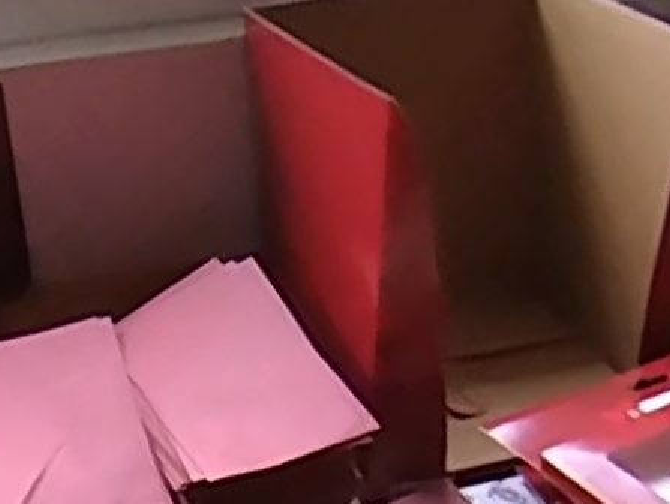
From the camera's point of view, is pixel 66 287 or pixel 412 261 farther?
pixel 66 287

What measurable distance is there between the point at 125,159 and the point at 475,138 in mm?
257

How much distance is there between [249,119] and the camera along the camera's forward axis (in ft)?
2.628

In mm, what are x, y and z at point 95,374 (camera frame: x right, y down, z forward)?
(-134, 68, 653)

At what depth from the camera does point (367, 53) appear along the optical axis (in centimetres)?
86.7

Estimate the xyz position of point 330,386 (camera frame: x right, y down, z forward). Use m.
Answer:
(-0.002, 0.069, 0.614)

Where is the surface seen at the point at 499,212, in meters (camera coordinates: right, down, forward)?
(0.120, -0.029, 0.887)

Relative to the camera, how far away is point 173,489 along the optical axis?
0.581 m

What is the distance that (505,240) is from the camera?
2.929 feet

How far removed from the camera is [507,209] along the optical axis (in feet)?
2.898

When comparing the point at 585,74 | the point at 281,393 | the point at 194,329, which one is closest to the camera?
the point at 281,393

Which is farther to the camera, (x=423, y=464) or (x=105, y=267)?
(x=105, y=267)

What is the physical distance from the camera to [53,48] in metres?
0.771

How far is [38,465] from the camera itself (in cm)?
58.0

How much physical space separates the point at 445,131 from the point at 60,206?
0.286 m

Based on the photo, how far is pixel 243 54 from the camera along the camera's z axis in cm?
78.4

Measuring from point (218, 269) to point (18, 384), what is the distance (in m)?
0.146

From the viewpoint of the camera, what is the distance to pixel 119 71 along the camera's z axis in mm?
769

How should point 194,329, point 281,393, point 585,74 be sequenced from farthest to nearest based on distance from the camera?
point 585,74
point 194,329
point 281,393

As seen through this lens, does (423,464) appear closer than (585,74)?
Yes

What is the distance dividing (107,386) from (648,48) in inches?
14.07

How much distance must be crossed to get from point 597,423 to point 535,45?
0.316 metres

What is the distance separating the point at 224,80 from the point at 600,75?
238mm
